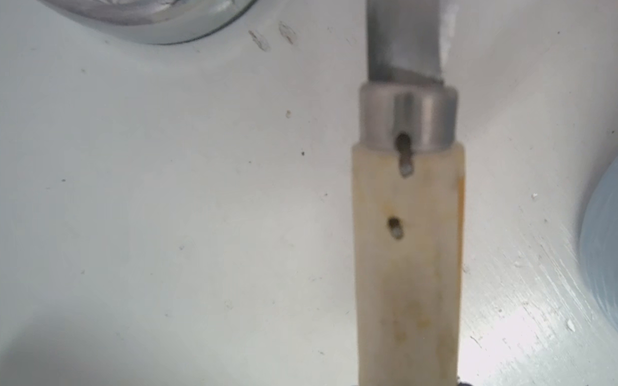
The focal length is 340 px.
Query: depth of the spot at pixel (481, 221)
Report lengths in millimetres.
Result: About 131 mm
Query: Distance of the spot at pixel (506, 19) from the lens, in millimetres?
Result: About 114 mm
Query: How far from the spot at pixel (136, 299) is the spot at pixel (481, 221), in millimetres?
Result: About 179 mm
